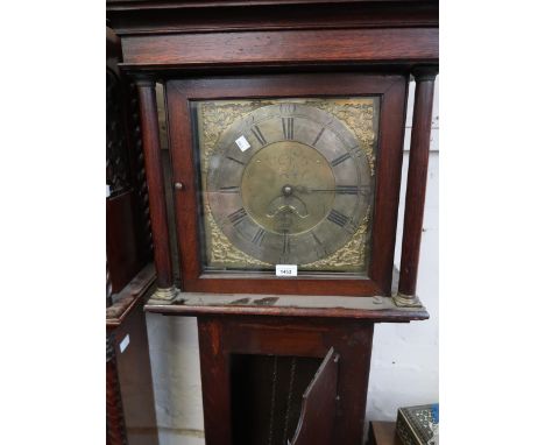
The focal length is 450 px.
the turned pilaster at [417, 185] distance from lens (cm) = 69.1
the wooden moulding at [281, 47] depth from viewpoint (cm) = 64.7
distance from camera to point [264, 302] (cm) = 75.0
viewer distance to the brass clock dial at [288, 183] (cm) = 72.0
